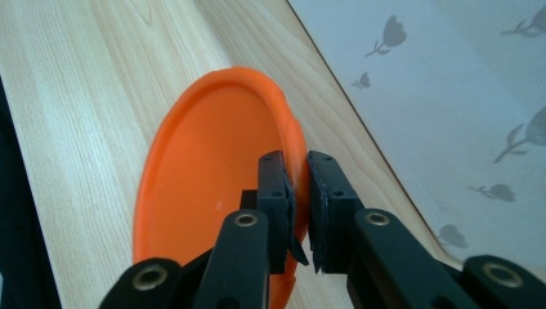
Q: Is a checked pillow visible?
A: no
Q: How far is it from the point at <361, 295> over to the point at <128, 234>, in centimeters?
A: 17.4 centimeters
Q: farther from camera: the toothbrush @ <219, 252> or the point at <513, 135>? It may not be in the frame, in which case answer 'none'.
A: none
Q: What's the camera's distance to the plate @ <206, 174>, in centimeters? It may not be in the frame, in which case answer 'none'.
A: 17.7 centimeters
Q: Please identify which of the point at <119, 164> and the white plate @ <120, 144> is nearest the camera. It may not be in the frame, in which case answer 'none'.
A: none
